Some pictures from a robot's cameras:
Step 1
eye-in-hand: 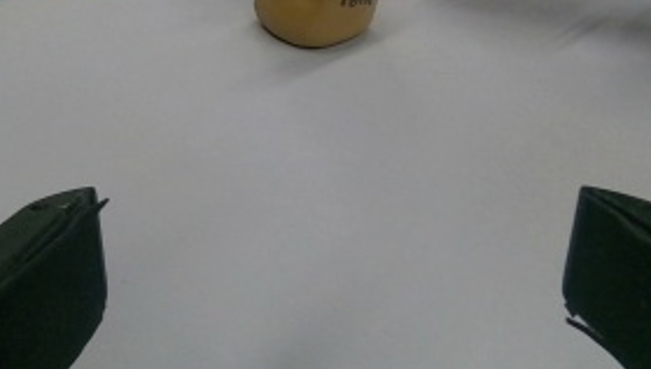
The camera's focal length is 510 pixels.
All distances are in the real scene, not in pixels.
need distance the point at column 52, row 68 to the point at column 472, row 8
~322 mm

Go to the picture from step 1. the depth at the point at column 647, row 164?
~286 mm

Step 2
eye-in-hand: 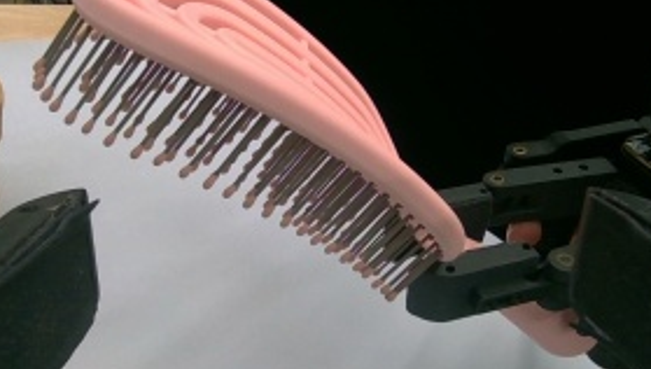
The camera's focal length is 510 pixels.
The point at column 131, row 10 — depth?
~90 mm

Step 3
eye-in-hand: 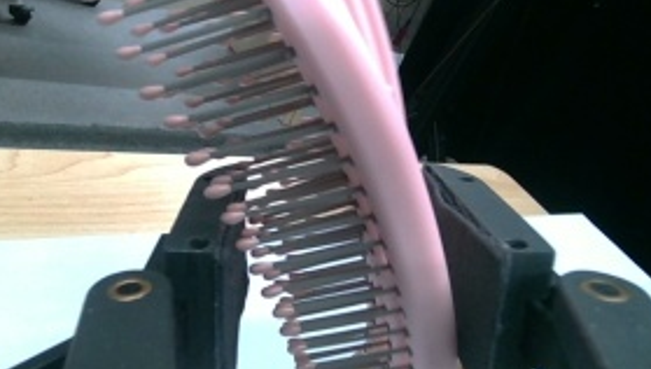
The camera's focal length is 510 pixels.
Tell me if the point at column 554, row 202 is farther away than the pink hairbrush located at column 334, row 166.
Yes

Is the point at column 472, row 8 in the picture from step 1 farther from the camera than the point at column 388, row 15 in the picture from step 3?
No

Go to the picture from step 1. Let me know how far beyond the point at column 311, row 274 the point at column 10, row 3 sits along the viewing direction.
~129 mm

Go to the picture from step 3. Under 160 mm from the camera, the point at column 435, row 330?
Yes

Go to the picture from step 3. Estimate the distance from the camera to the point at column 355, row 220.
~85 mm

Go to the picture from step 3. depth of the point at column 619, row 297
~72 mm

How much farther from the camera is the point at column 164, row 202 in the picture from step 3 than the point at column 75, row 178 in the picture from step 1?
105 mm

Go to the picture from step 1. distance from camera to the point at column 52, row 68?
~272 mm

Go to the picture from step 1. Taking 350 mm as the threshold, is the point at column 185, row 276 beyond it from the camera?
No

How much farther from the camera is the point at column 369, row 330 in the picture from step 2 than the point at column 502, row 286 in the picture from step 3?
225 mm

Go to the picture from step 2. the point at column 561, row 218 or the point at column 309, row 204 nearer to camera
The point at column 309, row 204

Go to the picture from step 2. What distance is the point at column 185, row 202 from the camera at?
~317 mm

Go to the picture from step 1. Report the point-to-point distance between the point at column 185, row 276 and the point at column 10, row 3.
~265 mm

